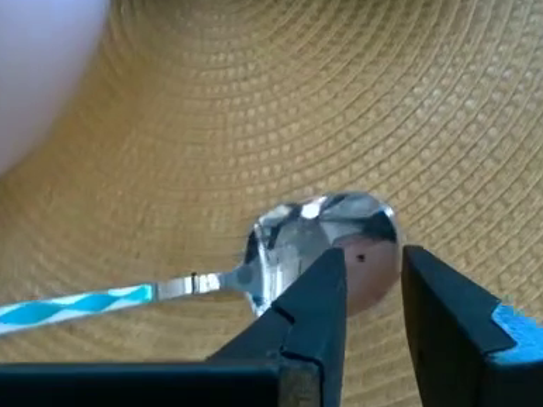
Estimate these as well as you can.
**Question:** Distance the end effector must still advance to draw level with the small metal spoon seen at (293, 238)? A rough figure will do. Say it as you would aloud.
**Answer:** three centimetres

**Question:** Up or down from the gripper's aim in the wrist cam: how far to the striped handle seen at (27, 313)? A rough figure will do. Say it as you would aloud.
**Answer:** down four centimetres

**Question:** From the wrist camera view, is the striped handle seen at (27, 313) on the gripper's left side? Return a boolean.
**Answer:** true

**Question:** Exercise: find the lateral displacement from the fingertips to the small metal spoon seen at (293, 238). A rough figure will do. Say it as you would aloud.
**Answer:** left two centimetres

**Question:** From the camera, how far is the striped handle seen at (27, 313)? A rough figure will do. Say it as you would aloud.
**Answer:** sixteen centimetres

